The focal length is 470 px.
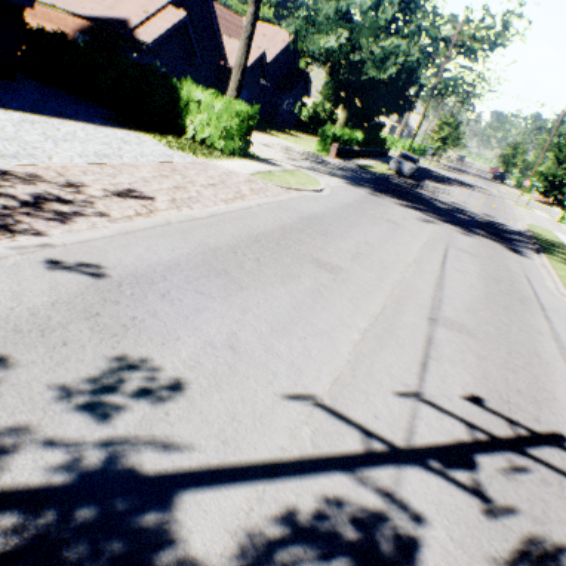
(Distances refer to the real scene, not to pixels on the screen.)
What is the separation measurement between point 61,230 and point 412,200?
66.2 feet

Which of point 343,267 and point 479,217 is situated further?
point 479,217

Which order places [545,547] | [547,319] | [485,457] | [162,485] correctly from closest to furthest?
[162,485]
[545,547]
[485,457]
[547,319]

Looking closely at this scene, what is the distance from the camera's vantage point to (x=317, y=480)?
464 centimetres

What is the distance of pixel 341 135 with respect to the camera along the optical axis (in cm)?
3193

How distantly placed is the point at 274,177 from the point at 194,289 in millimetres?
11196

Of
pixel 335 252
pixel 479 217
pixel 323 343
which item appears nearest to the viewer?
pixel 323 343

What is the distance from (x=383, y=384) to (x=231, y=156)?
14506 mm

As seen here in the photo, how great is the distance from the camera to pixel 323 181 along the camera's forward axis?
20.9 metres

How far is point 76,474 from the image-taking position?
12.4ft

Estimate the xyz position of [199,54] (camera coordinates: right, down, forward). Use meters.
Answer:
(-4.96, -13.58, 26.70)

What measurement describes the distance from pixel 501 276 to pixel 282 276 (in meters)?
9.11

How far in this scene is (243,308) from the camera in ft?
23.7

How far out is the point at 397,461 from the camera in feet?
17.4

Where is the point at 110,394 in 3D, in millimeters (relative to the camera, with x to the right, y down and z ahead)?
(-1694, 1073, 4674)

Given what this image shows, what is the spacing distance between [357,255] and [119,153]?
7605mm

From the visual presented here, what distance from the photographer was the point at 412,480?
5103mm

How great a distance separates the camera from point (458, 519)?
4.84 m

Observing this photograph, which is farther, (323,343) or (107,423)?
(323,343)

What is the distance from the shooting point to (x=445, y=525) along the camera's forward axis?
4.71m

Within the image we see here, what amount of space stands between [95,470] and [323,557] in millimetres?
1926

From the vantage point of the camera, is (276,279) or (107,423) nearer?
(107,423)

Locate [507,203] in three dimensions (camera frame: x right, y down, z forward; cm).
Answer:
(1986, -723, 4262)
